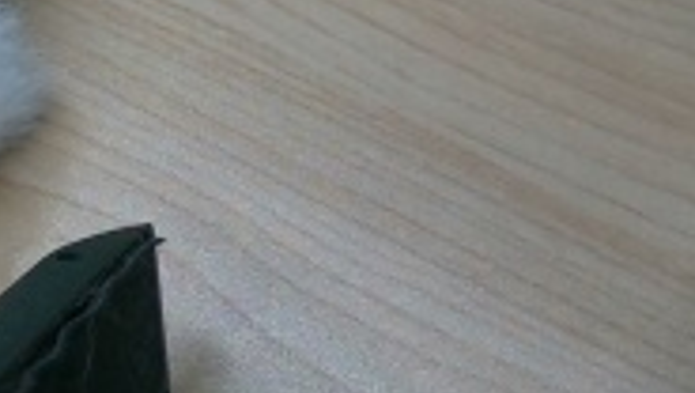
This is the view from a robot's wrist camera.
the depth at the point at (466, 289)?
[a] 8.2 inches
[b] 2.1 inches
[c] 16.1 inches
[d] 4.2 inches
[d] 4.2 inches
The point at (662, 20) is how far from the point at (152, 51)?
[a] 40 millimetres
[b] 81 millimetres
[b] 81 millimetres
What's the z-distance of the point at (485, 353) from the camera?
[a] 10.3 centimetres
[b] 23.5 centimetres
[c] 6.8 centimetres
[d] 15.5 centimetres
[a] 10.3 centimetres
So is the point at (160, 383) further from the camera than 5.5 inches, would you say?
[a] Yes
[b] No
[b] No
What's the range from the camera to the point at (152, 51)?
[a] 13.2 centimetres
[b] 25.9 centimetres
[a] 13.2 centimetres
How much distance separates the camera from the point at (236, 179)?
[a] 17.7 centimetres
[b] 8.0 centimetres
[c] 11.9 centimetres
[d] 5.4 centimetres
[c] 11.9 centimetres
